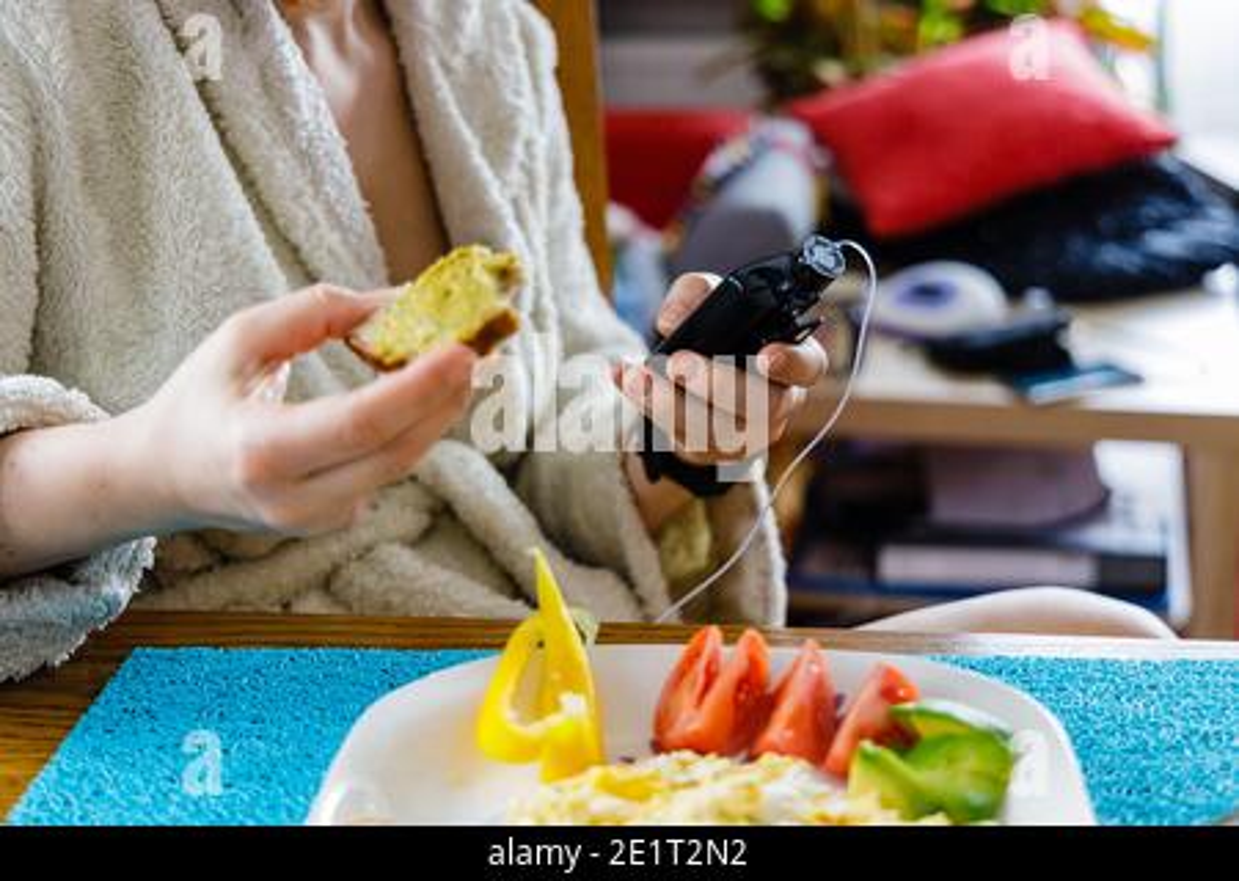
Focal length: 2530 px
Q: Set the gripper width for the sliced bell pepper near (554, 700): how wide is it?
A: 4.1cm or so.
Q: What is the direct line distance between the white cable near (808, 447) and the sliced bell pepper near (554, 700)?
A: My estimate is 22.1cm.
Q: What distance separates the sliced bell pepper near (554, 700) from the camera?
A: Close to 97.8cm.
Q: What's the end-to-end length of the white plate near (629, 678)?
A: 27.2cm end to end.
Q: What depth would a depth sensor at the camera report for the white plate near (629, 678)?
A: The white plate near (629, 678) sits about 99.3cm away.
